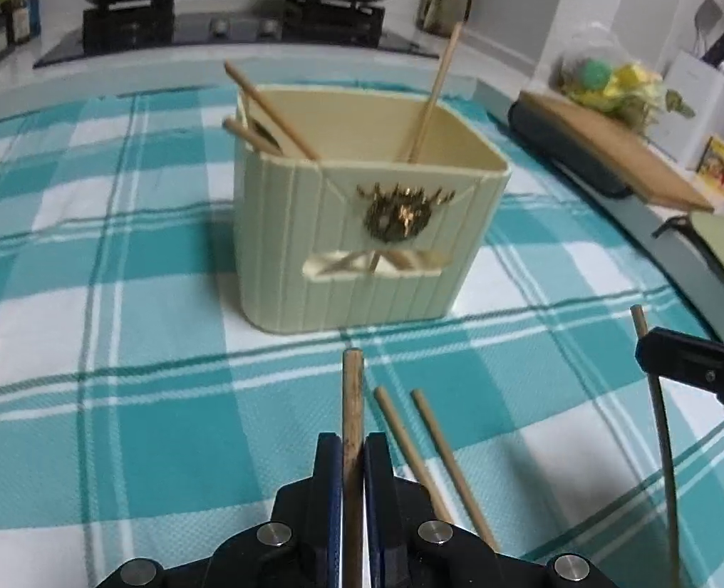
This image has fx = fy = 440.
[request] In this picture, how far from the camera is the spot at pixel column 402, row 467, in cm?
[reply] Around 22.9 centimetres
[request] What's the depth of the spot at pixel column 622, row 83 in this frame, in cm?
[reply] Around 69.9 centimetres
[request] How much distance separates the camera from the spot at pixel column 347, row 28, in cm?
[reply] Around 80.2 centimetres
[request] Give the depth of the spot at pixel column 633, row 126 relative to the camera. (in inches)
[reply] Around 30.7 inches
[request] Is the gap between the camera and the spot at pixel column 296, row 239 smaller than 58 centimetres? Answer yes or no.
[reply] Yes
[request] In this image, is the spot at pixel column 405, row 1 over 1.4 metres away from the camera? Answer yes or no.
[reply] No
